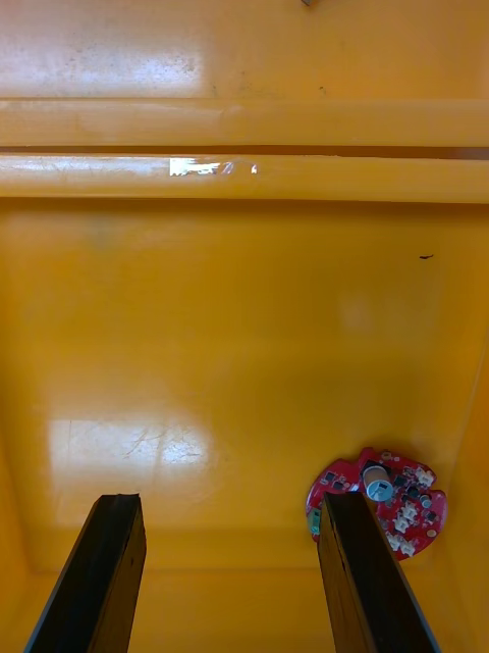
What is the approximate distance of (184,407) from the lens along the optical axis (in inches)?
9.82

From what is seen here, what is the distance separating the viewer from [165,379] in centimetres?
24.3

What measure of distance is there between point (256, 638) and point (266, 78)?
34.0 centimetres

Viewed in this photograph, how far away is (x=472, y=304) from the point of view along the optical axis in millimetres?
230

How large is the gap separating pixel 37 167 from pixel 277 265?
0.410 ft

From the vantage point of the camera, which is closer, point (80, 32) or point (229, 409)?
point (80, 32)

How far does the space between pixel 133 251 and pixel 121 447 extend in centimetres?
12.9

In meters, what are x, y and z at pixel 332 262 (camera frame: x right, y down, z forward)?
(0.054, -0.030, 0.220)

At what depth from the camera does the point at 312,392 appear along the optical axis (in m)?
0.247

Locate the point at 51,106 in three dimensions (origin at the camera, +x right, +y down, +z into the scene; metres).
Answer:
(-0.062, -0.071, 0.135)

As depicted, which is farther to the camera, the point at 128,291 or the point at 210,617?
the point at 210,617

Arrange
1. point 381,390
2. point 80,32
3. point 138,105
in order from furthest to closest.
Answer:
1. point 381,390
2. point 80,32
3. point 138,105

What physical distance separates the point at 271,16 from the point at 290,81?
1.10 inches

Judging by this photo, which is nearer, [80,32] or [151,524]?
[80,32]

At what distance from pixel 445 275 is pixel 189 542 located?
24.8 centimetres

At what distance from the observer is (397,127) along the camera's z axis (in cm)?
13.8

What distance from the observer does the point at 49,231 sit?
212 mm

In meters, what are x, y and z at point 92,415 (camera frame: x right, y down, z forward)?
(-0.089, 0.062, 0.250)

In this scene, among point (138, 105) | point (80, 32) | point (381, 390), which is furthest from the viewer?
point (381, 390)

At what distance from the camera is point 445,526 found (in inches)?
11.06

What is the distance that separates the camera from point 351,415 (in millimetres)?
253

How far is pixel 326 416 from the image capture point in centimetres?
25.3

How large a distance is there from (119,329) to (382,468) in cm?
18.6
